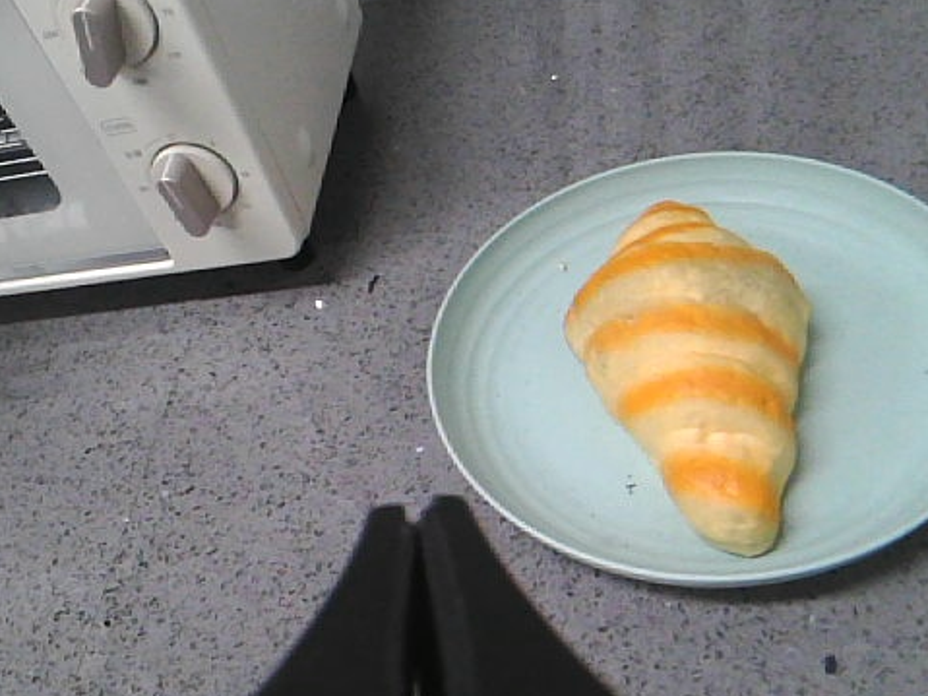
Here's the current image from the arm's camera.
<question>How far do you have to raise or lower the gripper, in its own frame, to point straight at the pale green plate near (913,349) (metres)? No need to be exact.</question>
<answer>0.06 down</answer>
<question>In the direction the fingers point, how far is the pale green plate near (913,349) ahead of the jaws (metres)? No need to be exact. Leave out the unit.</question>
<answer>0.21</answer>
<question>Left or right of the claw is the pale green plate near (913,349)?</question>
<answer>right</answer>
